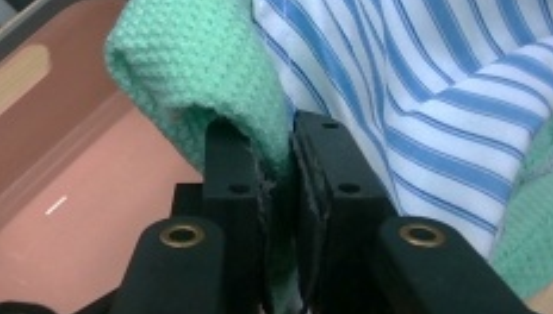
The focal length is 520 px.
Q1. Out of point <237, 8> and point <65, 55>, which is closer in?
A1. Between point <65, 55> and point <237, 8>, the nearer to the camera turns out to be point <237, 8>.

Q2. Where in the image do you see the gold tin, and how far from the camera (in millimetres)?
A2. I can't see the gold tin here.

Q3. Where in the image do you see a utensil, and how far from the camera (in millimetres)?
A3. I don't see the utensil anywhere in the frame.

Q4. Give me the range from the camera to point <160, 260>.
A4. From the viewpoint of this photo, point <160, 260> is 68 millimeters away.

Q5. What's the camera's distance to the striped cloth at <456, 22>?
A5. The striped cloth at <456, 22> appears at a camera distance of 125 millimeters.

